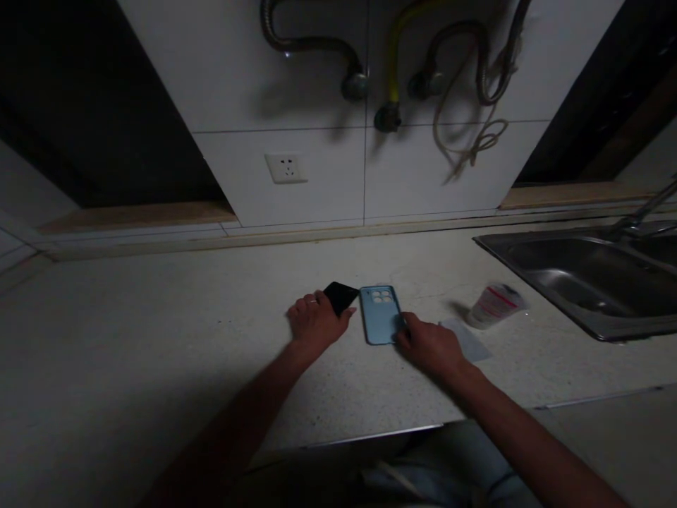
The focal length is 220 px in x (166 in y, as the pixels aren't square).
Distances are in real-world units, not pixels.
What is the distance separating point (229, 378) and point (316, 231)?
49.8cm

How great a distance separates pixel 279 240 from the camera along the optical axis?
692mm

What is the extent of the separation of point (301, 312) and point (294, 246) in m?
0.32

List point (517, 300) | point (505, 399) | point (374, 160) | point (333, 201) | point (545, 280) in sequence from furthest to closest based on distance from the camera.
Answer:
point (545, 280)
point (333, 201)
point (374, 160)
point (517, 300)
point (505, 399)

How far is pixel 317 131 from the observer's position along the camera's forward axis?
1.592ft

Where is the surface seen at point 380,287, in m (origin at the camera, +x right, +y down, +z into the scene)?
(0.099, 0.103, 0.506)

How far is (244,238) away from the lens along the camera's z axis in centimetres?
68.1

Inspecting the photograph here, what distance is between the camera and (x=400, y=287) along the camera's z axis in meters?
0.53

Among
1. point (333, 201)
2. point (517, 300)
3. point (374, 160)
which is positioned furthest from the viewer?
point (333, 201)

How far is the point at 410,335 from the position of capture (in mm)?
357

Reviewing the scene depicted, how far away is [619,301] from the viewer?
0.62 m

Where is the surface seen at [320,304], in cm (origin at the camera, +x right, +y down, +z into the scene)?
(-3.4, 13.3, 43.8)

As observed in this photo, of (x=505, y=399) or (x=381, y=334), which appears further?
(x=381, y=334)

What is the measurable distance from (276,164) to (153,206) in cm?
44.2

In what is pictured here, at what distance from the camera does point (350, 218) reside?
0.68 m

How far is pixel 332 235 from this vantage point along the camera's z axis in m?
0.70

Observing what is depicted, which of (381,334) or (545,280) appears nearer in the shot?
(381,334)

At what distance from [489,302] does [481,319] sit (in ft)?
0.20

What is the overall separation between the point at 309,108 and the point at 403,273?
1.712 feet

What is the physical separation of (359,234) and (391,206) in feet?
0.49

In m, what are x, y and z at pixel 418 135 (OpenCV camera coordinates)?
(0.189, -0.369, 0.507)

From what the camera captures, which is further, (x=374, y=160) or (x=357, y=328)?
(x=374, y=160)

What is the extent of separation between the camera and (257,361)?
1.276 feet
